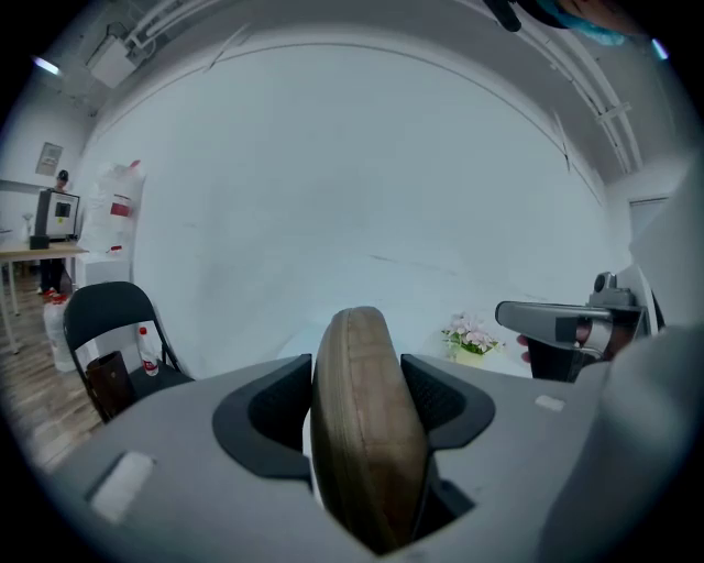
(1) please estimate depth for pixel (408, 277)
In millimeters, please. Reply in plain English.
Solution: In this image, the depth of pixel (408, 277) is roughly 521 millimeters.
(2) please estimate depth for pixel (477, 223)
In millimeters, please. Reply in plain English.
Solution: In this image, the depth of pixel (477, 223) is roughly 512 millimeters.
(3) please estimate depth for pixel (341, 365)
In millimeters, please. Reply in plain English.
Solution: In this image, the depth of pixel (341, 365) is roughly 83 millimeters.
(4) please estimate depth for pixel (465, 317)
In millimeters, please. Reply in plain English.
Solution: In this image, the depth of pixel (465, 317) is roughly 509 millimeters.
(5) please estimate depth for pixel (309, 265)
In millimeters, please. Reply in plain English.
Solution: In this image, the depth of pixel (309, 265) is roughly 502 millimeters.
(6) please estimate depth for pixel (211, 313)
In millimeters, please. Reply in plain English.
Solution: In this image, the depth of pixel (211, 313) is roughly 498 millimeters.
